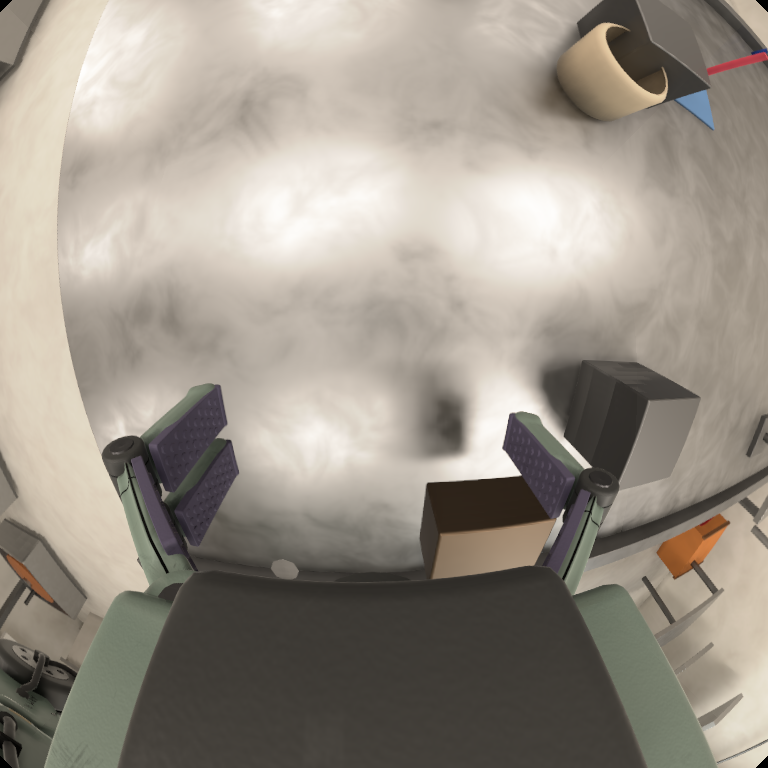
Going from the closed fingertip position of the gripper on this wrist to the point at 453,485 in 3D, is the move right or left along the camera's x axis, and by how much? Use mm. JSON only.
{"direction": "right", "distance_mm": 54}

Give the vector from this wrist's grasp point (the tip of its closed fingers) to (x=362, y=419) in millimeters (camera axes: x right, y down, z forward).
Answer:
(-11, 8, 130)

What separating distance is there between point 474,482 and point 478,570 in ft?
0.206

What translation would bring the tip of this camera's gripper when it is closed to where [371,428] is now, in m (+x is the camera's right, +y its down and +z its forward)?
(-0.004, 0.016, 0.134)

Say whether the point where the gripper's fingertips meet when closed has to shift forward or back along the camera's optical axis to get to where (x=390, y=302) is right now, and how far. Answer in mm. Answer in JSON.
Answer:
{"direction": "forward", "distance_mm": 97}

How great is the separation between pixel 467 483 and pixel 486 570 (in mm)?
64

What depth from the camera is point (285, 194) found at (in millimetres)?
194

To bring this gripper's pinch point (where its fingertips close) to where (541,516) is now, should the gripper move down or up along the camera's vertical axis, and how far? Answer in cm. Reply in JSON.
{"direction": "down", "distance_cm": 6.4}

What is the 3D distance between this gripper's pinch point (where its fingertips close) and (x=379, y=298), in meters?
0.126

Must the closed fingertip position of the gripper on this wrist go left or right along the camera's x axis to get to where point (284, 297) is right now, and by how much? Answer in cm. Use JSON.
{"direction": "left", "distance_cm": 6.6}

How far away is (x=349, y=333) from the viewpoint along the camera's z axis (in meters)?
0.235

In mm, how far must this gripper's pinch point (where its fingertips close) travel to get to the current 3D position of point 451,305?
139

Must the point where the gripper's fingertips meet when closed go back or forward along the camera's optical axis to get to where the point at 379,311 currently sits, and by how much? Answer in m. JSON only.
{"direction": "forward", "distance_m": 0.099}

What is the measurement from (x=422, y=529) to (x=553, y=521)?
95 millimetres

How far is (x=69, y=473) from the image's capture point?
1284 mm

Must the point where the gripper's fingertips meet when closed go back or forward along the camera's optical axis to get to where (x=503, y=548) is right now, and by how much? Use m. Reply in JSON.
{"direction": "forward", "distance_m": 0.047}

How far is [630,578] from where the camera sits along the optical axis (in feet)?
6.686

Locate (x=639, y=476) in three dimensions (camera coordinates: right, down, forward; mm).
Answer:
(206, 74, 195)

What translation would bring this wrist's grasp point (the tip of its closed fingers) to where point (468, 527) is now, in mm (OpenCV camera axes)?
(56, 64, 41)

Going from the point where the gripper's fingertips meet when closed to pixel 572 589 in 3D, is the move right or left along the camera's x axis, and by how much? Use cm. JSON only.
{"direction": "right", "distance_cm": 5.0}
